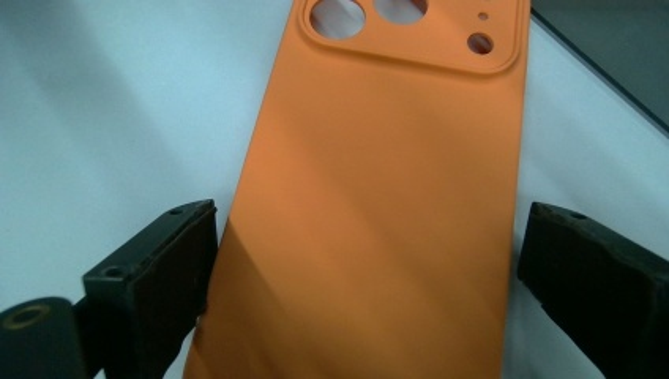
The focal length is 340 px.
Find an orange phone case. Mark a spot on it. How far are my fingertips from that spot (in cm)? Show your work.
Where the fingertips would meet: pixel (361, 209), depth: about 11.2 cm
Orange phone case: pixel (358, 289), depth: about 8.5 cm
Ahead = object depth - fingertip depth = 8.5 - 11.2 = -2.7 cm
Right of the fingertips: about -0.3 cm
Down from the fingertips: about 1.8 cm
Distance = sqrt(ahead^2 + right^2 + down^2) = sqrt((-2.7)^2 + (-0.3)^2 + 1.8^2) = 3.3 cm
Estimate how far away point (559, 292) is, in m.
0.073
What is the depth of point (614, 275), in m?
0.061
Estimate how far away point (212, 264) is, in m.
0.078
